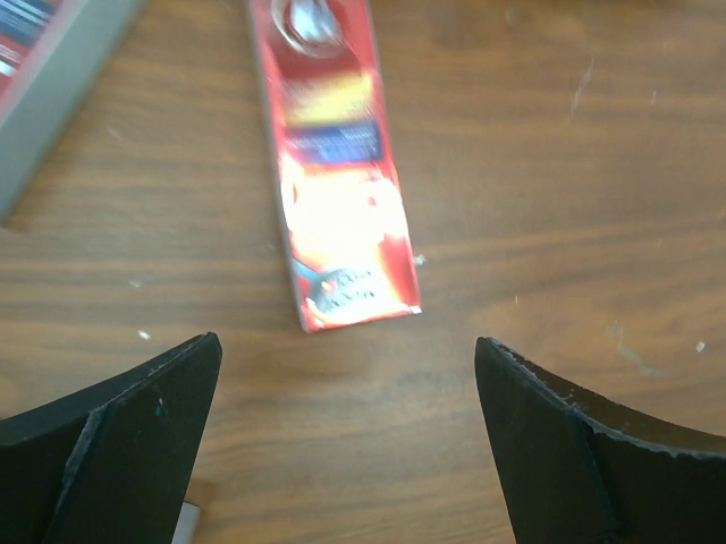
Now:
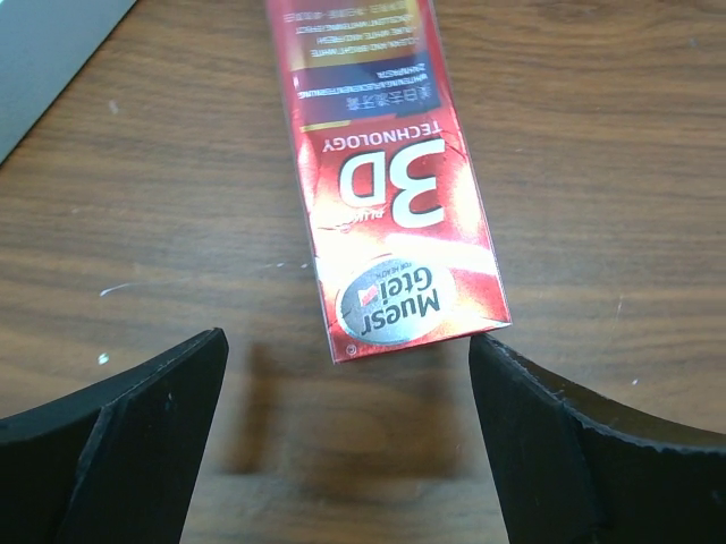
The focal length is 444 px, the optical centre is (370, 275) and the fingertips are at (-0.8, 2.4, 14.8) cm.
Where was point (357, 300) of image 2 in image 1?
[325, 291]
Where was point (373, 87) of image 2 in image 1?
[337, 142]
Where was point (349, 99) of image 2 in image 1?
[320, 150]
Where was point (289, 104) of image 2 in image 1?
[278, 152]
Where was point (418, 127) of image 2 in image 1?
[367, 172]
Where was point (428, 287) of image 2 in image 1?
[369, 284]
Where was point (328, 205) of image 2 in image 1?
[308, 225]
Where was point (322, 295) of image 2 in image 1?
[298, 284]
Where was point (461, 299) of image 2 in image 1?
[390, 292]
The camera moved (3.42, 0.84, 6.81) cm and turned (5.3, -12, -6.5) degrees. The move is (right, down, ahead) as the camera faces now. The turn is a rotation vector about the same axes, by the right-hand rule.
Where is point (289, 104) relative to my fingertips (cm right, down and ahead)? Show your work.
Same point in image 1: (278, 152)
Lens distortion: small
With the camera's turn undone = (278, 152) rotated by (-5.3, 12, 6.5) degrees = (385, 193)
Disparity in x = 385 - 289 = 96 px
Pixels from centre = 385 - 370 = 15 px
Depth = (focal length · move right - pixels from centre · move ahead) / disparity = (444 · 3.42 - 15 · 6.81) / 96 = (1518.48 - 102.15) / 96 = 1416.33 / 96 = 14.8 cm
Right of the camera = (x - centre x) · depth / focal length = (289 - 370) · 14.8 / 444 = -2.7 cm
Down from the camera = (y - centre y) · depth / focal length = (104 - 275) · 14.8 / 444 = -5.7 cm
From the fingertips = (right, down, depth) - fingertips = (-2.7, -5.7, 14.8) - (-0.8, 2.4, 14.8) = (-1.9, -8.1, 0.0) cm
If I closed now, would that point be between the fingertips? no
